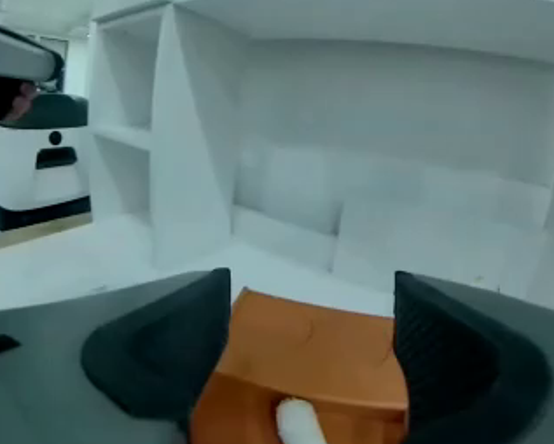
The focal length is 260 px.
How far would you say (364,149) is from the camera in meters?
0.53

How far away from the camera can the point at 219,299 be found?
0.10 metres

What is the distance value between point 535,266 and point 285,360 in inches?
18.81

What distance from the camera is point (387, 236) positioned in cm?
51.2

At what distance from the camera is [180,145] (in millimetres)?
479

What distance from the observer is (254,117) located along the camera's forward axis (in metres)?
0.66

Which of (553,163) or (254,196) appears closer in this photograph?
(553,163)

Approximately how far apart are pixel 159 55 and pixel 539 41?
611mm

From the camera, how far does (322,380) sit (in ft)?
0.96

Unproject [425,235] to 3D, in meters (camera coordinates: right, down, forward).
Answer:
(0.282, 0.038, 0.472)

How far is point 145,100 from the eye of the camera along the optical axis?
62.6cm

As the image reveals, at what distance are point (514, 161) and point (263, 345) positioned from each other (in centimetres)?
52.9

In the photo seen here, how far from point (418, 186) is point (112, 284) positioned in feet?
2.07

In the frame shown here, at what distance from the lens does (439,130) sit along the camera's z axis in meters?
0.44

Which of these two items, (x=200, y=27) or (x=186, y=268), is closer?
(x=200, y=27)

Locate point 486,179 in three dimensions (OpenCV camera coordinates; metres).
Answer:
(0.409, -0.059, 0.421)

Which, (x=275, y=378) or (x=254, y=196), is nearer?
(x=275, y=378)

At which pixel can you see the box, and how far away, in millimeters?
[332, 360], 316 millimeters
